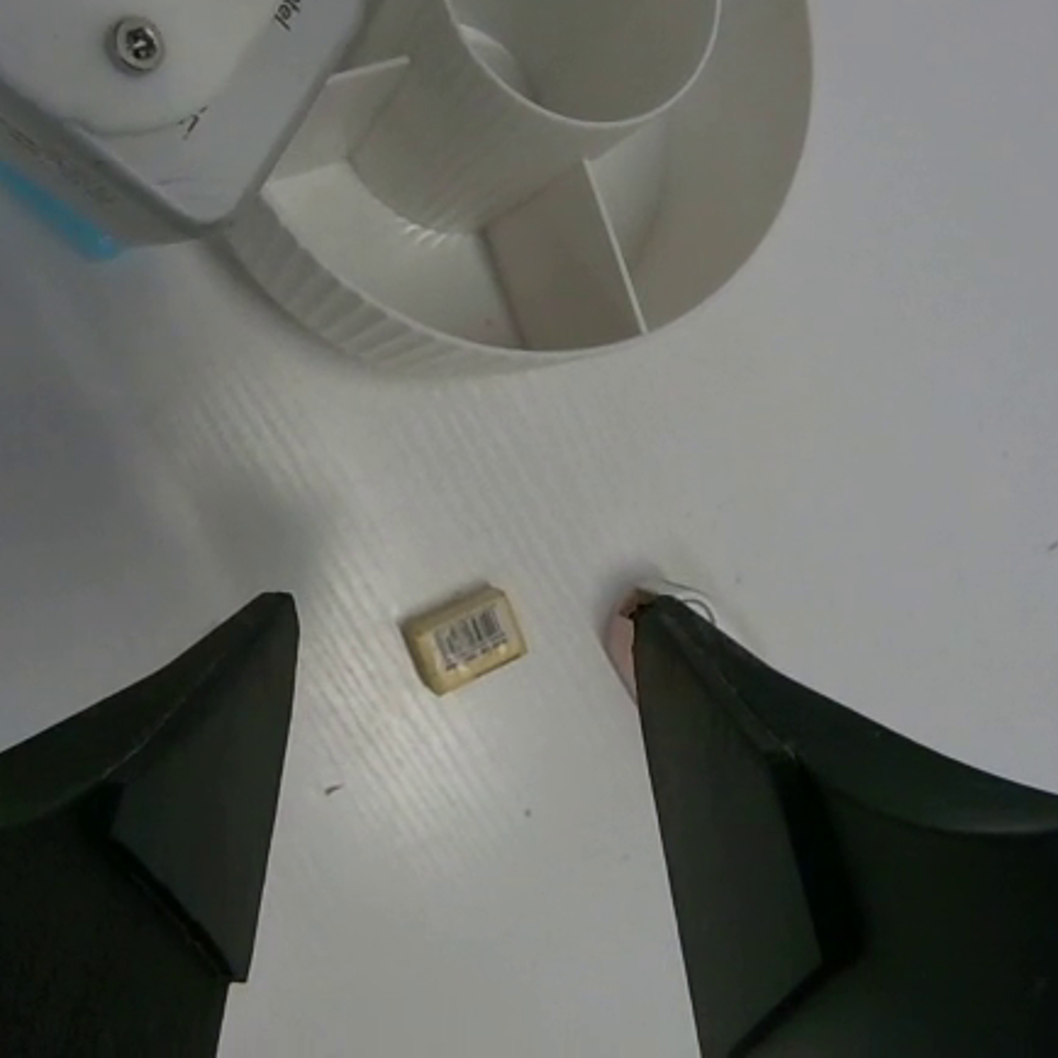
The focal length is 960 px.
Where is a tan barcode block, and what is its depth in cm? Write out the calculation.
Location: (471, 637)
Edges: (415, 663), (516, 615)
Size in the image = √((516 - 415)² + (663 - 615)²) = 112 px
Actual size ≈ 3.5 cm
Distance from the camera = focal length × actual size / size in the image = 960 × 3.5 / 112 = 30.0 cm
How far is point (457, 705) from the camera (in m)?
0.305
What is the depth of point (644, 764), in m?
0.327
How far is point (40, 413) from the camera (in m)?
0.265
